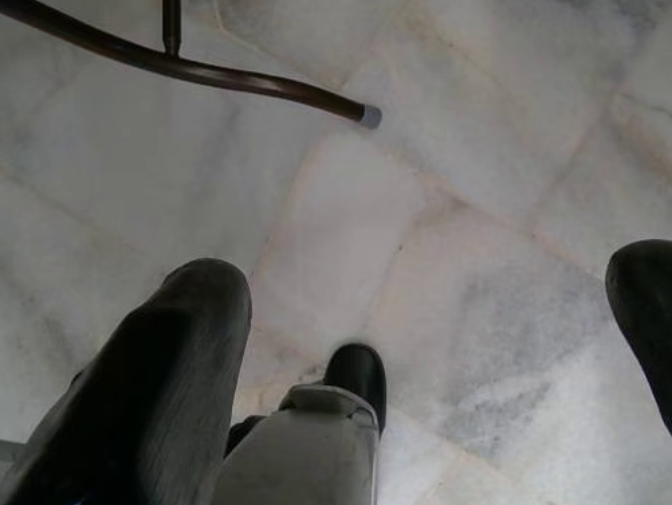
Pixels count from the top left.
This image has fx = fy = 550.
- What's the camera depth reading for pixel (50, 153) in metres? A rough figure will do.
- about 0.70 m
- Please report the distance between the lens and pixel (470, 289). Measure in metres. A rough figure will do.
- about 0.62 m
- distance from camera to pixel (264, 262) in metres? A rough figure will do.
- about 0.65 m
- Checking: how far is pixel (589, 86) from my camera right now in metres? A rough figure will do.
- about 0.62 m
